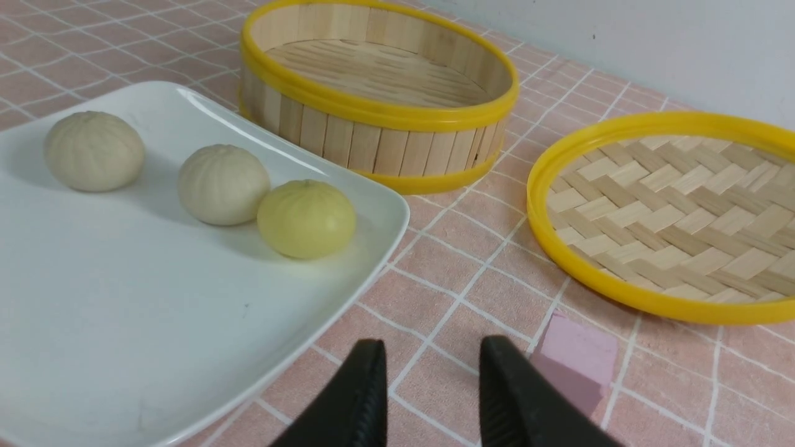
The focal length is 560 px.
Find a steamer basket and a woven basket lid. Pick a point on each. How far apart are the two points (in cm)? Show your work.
Steamer basket: pixel (379, 145), depth ≈ 38.7 cm
Woven basket lid: pixel (677, 211), depth ≈ 41.8 cm
Offset across the image ≈ 22.3 cm
Depth offset = 41.8 - 38.7 = 3.1 cm
Straight-line distance = √(offset across the image² + depth offset²) = √(22.3² + 3.1²) = 22.5 cm
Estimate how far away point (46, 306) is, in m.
0.277
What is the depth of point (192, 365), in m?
0.265
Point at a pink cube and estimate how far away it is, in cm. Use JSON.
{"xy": [578, 357], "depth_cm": 26.7}
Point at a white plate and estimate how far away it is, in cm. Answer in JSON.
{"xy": [124, 297], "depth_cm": 29.0}
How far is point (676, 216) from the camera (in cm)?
41.3
